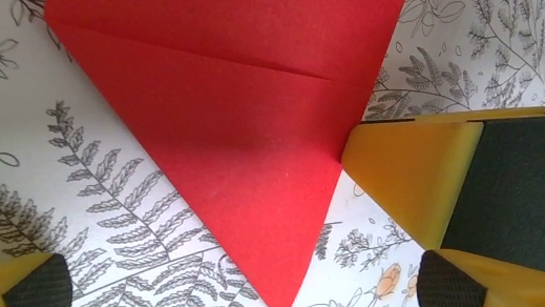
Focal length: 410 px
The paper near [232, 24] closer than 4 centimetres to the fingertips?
No
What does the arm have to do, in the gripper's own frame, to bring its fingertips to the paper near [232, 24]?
0.3 centimetres to the left, 4.7 centimetres up, 3.9 centimetres forward
